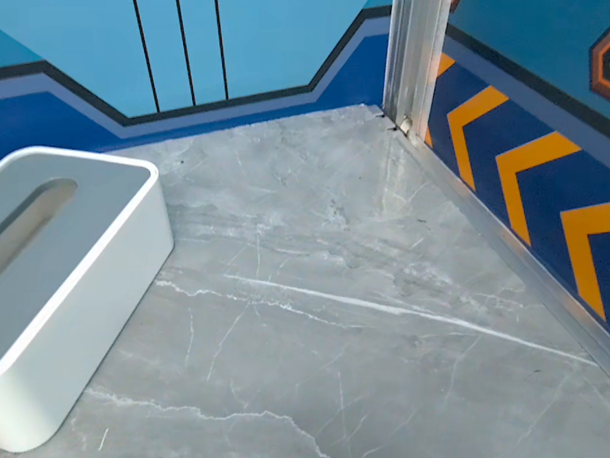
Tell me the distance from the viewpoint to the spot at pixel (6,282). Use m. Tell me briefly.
The spot at pixel (6,282) has a depth from the camera of 0.242 m.

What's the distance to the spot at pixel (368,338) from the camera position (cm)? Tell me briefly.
From where the picture was taken, the spot at pixel (368,338) is about 29.0 cm away.

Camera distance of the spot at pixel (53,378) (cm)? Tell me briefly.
The spot at pixel (53,378) appears at a camera distance of 22.8 cm.

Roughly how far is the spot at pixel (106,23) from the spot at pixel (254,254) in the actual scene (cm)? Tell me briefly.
Straight-line distance, the spot at pixel (106,23) to the spot at pixel (254,254): 25.3 cm.

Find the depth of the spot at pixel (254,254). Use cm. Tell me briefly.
The spot at pixel (254,254) sits 34.7 cm from the camera.

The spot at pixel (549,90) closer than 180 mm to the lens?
No.

